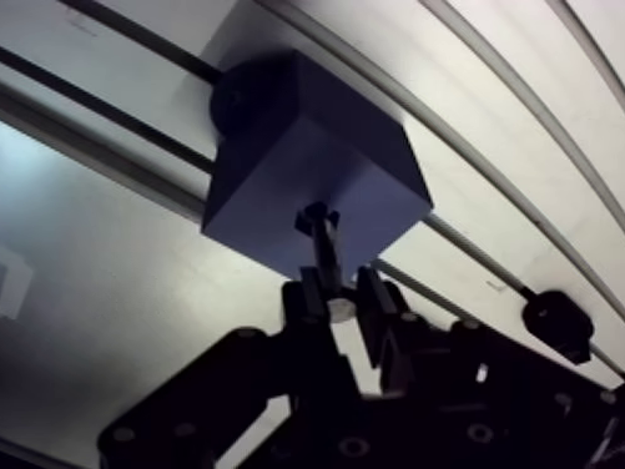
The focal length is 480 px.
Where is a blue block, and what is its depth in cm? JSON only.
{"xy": [312, 149], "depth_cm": 18.1}
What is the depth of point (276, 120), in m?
0.193
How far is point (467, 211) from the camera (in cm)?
28.6
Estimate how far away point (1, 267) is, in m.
0.327
